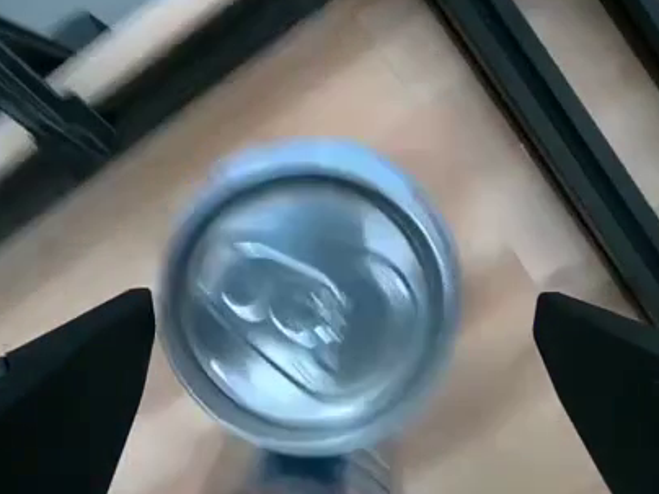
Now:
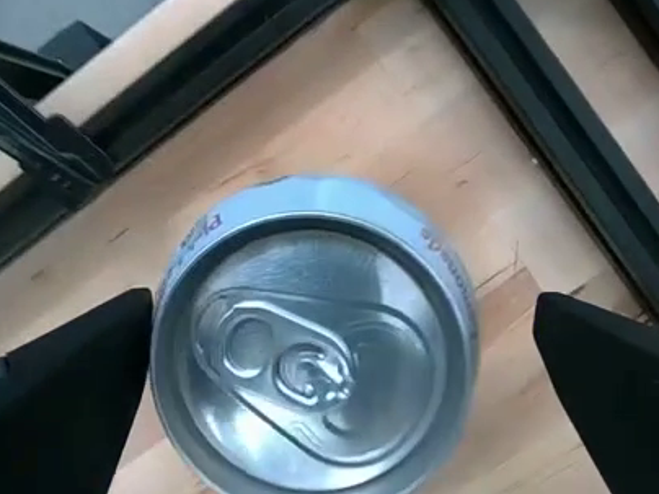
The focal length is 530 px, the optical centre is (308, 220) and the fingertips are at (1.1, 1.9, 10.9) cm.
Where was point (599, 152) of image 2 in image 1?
[584, 142]
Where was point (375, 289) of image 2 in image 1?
[365, 238]
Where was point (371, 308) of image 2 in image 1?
[361, 256]
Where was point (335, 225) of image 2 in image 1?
[329, 178]
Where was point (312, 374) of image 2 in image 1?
[307, 315]
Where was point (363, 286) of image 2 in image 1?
[353, 235]
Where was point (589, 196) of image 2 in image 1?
[574, 184]
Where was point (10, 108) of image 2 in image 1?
[24, 82]
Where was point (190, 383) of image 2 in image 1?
[193, 326]
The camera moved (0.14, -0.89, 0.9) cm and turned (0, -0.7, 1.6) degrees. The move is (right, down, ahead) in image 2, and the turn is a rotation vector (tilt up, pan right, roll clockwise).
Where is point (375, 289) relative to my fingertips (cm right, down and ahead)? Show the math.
In image 1: (365, 238)
Lens distortion: small
With the camera's turn undone = (365, 238) rotated by (0, 0.7, -1.6) degrees = (372, 236)
Shift in y = 236 - 289 = -53 px
Pixels from centre = 236 - 220 = 16 px
Depth = (focal length * move down - pixels from centre * move ahead) / shift = (530 * (-0.89) - 16 * 0.9) / (-53) = (-471.7 - 14.4) / (-53) = -486.1 / (-53) = 9.2 cm
Right of the camera = (x - centre x) * depth / focal length = (375 - 308) * 9.2 / 530 = 1.2 cm
Down from the camera = (y - centre y) * depth / focal length = (289 - 220) * 9.2 / 530 = 1.2 cm
Offset = (right, down, depth) - fingertips = (1.2, 1.2, 9.2) - (1.1, 1.9, 10.9) = (0.1, -0.7, -1.7) cm
Between the fingers? maybe
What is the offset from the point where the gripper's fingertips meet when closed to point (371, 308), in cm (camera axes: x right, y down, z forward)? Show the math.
In image 1: (361, 256)
Lens distortion: small
With the camera's turn undone = (361, 256) rotated by (0, 0.7, -1.6) degrees = (369, 254)
Shift in y = 254 - 308 = -54 px
Pixels from centre = 254 - 220 = 34 px
Depth = (focal length * move down - pixels from centre * move ahead) / shift = (530 * (-0.89) - 34 * 0.9) / (-54) = (-471.7 - 30.6) / (-54) = -502.3 / (-54) = 9.3 cm
Right of the camera = (x - centre x) * depth / focal length = (371 - 308) * 9.3 / 530 = 1.1 cm
Down from the camera = (y - centre y) * depth / focal length = (308 - 220) * 9.3 / 530 = 1.5 cm
Offset = (right, down, depth) - fingertips = (1.1, 1.5, 9.3) - (1.1, 1.9, 10.9) = (0.0, -0.4, -1.6) cm
Between the fingers? yes
